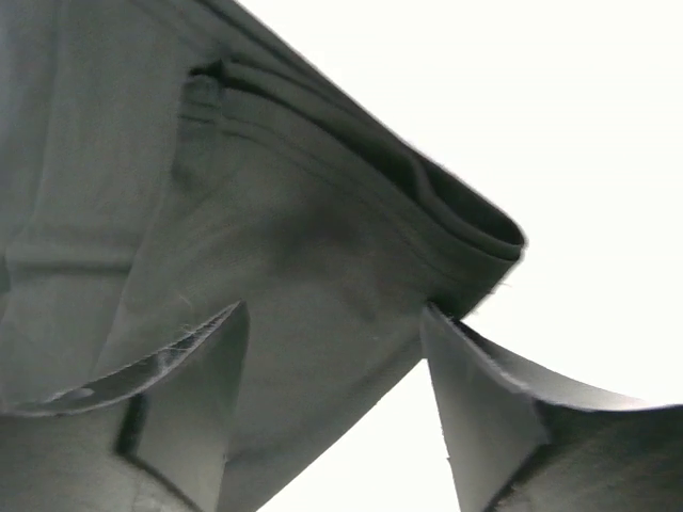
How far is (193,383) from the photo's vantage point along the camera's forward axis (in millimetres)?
93

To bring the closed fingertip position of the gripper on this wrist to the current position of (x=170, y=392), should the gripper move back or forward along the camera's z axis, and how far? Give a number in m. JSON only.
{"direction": "back", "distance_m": 0.068}

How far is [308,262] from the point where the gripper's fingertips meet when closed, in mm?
25

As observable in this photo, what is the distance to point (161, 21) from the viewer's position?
0.145 m

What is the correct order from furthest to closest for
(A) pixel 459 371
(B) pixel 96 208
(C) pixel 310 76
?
(B) pixel 96 208 → (C) pixel 310 76 → (A) pixel 459 371

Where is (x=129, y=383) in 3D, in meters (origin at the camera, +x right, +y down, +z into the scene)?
(-0.041, 0.025, 0.081)

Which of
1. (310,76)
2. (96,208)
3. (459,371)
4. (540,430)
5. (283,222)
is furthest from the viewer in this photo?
(96,208)

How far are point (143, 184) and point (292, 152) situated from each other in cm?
7.6

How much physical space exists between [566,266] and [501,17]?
2.94 inches

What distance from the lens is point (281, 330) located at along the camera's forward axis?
0.593ft

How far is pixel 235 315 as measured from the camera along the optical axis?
0.432 ft

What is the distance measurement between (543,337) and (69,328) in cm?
25.3

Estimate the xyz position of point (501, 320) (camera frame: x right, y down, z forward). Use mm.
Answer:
(56, 22, 143)

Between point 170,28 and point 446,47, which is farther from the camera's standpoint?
point 170,28

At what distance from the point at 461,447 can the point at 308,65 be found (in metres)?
0.122

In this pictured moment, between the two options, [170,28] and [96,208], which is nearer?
[170,28]

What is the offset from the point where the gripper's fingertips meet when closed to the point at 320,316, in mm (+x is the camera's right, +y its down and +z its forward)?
(-6, 3, 21)

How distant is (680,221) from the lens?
0.113 metres

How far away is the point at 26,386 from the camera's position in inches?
11.61

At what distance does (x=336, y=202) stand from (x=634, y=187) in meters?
0.089

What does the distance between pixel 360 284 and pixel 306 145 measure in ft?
0.176

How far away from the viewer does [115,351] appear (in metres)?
0.236

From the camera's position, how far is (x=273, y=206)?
0.518 feet

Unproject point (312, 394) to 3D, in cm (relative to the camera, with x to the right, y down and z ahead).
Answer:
(-1.2, 6.2, 18.9)

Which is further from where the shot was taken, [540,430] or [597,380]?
[597,380]

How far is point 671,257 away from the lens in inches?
4.58

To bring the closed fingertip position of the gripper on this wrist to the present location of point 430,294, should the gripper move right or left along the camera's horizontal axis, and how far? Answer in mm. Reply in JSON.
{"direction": "right", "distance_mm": 34}
